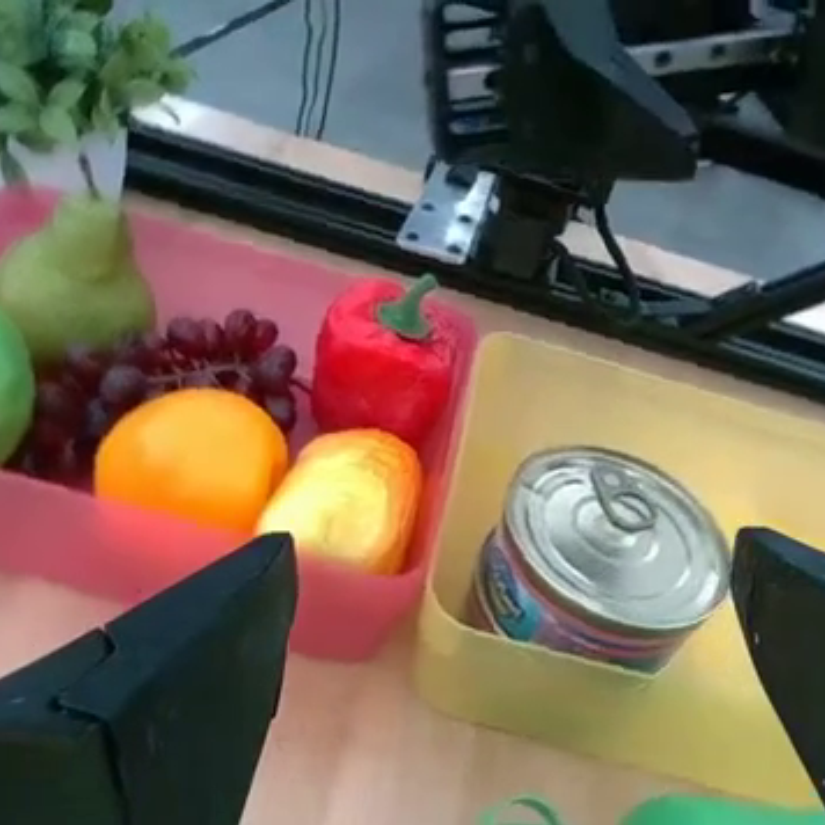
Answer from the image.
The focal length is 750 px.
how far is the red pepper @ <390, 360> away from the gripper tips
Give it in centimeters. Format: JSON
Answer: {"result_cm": 23.7}
